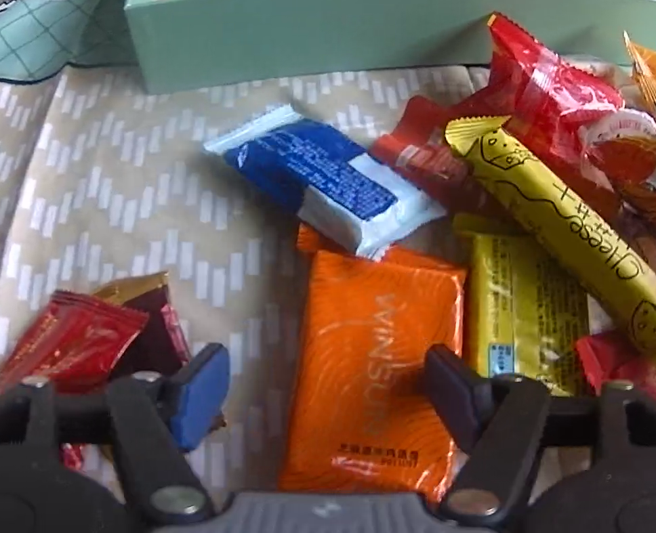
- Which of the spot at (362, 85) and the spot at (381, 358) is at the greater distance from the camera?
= spot at (362, 85)
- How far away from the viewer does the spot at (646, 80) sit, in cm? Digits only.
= 22.4
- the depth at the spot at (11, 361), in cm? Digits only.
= 17.0
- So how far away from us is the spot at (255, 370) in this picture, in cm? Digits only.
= 18.8
